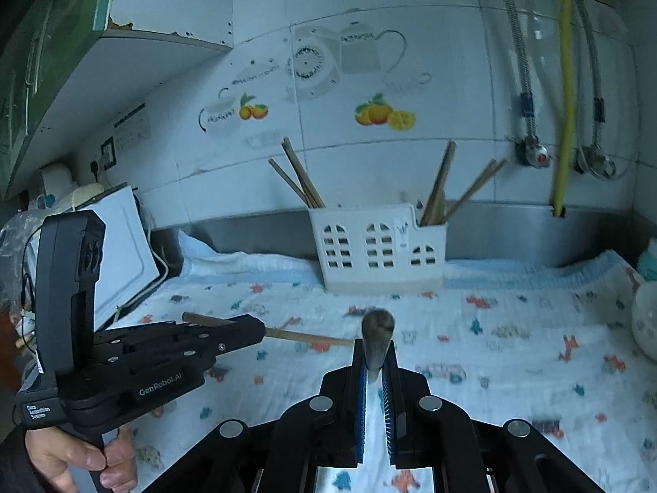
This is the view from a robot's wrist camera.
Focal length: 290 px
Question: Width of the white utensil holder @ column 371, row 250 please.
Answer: 18.6 centimetres

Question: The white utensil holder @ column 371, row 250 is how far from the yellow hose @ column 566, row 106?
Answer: 39.8 centimetres

